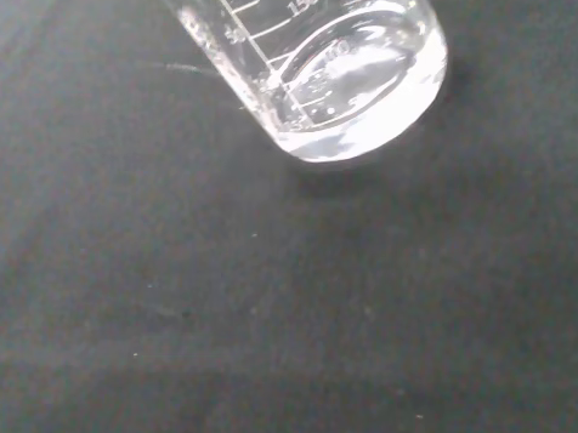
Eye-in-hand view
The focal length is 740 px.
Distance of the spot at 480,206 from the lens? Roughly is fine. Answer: ~0.19 m
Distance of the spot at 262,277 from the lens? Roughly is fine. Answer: ~0.22 m
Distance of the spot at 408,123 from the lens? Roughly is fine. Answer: ~0.23 m
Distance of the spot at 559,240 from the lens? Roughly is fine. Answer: ~0.18 m
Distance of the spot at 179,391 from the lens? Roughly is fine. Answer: ~0.21 m
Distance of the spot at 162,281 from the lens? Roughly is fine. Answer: ~0.24 m
